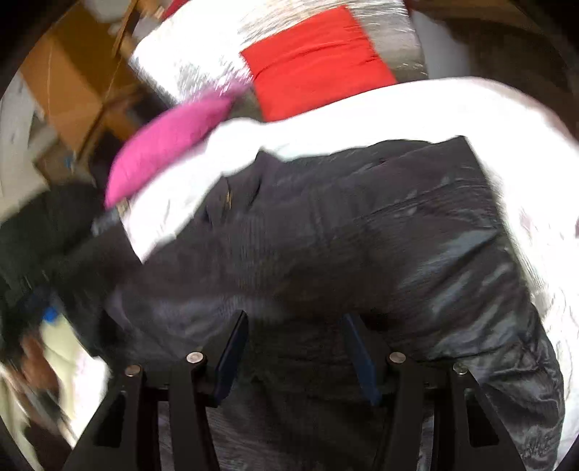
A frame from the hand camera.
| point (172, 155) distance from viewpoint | 16.5 inches |
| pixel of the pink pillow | (169, 144) |
